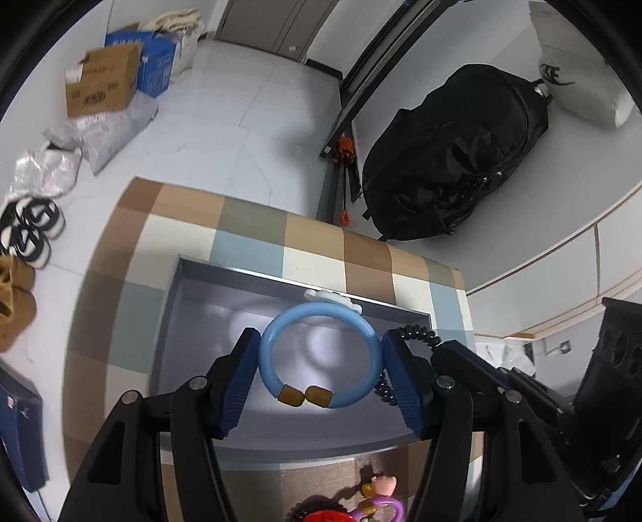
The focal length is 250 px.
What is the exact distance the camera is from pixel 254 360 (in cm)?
10.0

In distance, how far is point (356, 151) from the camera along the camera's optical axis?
1064 mm

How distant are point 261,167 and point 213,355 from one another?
2.715 feet

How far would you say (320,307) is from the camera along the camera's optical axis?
117 millimetres

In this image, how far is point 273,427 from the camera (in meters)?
0.150

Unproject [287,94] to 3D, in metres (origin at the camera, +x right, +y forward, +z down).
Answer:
(-0.194, 1.181, -1.063)

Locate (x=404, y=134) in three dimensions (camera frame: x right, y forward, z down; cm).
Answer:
(17.6, 43.9, -29.3)

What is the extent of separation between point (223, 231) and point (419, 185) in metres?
0.363

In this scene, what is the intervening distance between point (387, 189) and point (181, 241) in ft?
1.351

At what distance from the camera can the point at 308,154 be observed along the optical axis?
98.9 cm

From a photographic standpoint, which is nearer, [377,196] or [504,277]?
[504,277]

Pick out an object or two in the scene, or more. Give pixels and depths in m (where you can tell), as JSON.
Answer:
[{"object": "light blue bangle", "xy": [317, 353]}, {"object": "black backpack", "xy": [454, 161], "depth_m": 0.339}, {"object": "checked tablecloth", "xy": [257, 225], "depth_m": 0.218}, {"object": "open grey box", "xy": [281, 277]}]

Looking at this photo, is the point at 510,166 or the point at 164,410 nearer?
the point at 164,410

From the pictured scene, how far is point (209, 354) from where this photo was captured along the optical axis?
0.153 metres

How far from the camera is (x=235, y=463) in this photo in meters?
0.126

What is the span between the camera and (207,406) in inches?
2.59

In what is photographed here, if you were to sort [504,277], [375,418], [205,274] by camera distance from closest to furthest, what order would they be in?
[205,274] → [375,418] → [504,277]

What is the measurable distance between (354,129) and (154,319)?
1.318 metres
